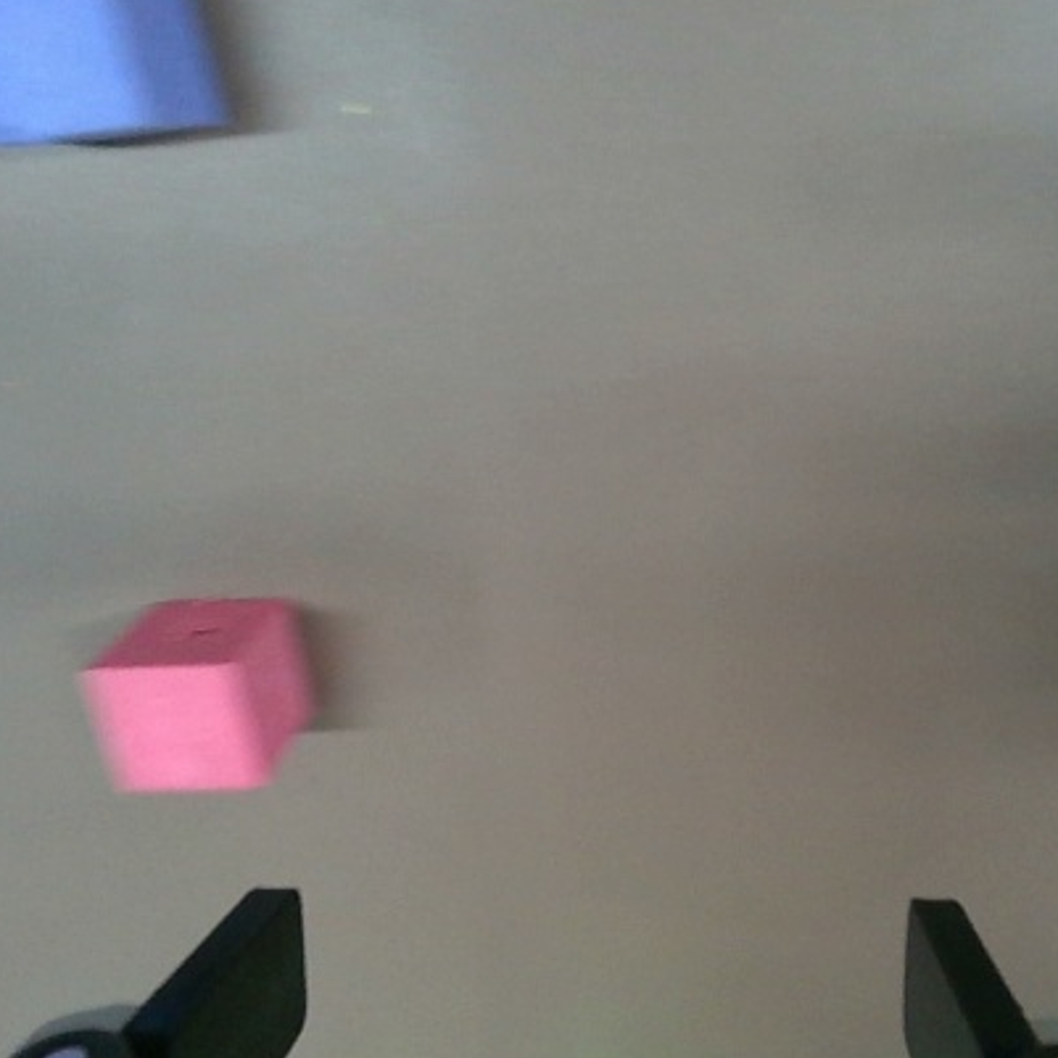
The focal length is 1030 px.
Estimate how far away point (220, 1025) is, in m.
0.123
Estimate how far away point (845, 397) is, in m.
0.408
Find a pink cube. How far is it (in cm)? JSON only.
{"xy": [204, 692], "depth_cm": 40.1}
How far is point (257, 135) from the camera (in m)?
0.372
